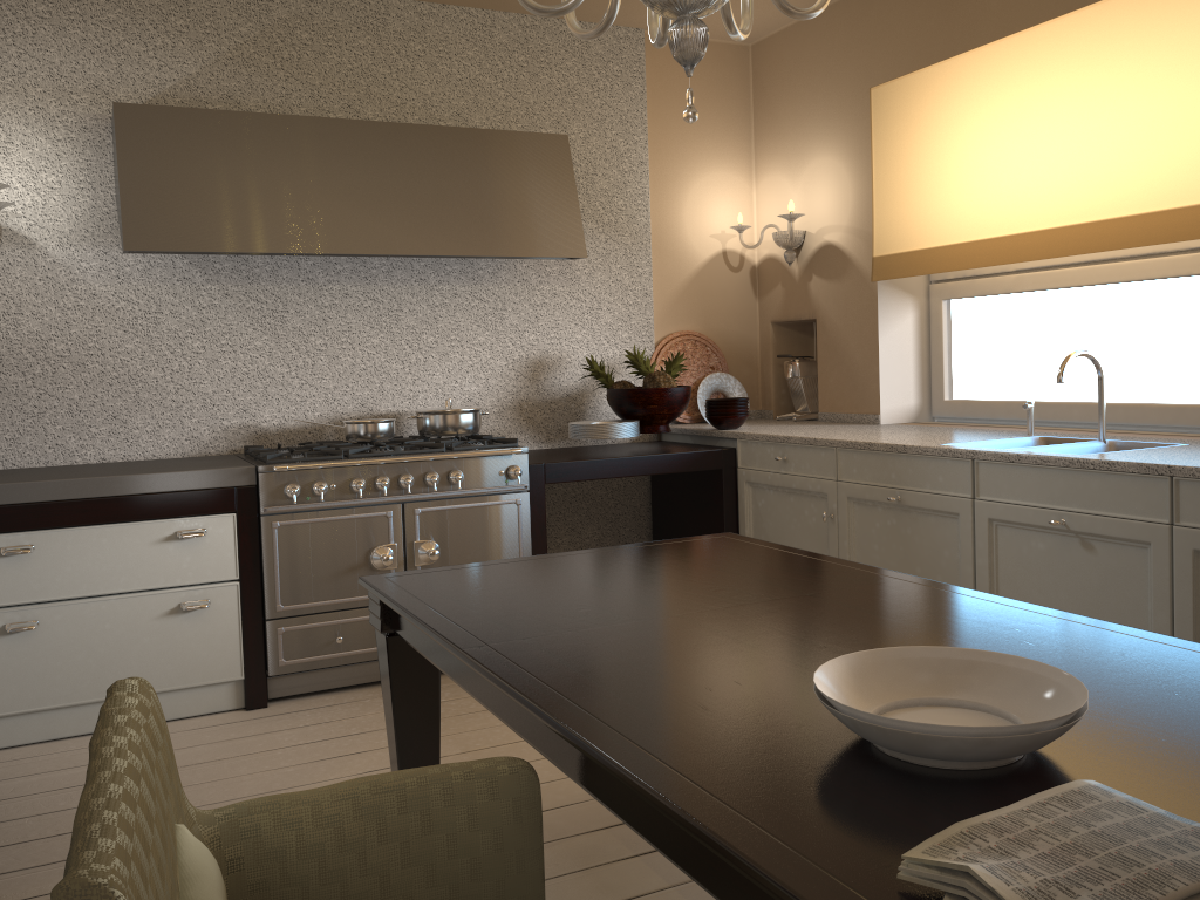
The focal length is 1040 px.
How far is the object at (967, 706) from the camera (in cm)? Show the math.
Edges: (812, 680), (1088, 704)
Physical span ≈ 30.1 cm
Span in the image = √((1088 - 812)² + (704 - 680)²) = 277 px
Depth = focal length × physical span / span in the image = 1040 × 30.1 / 277 = 113.0 cm
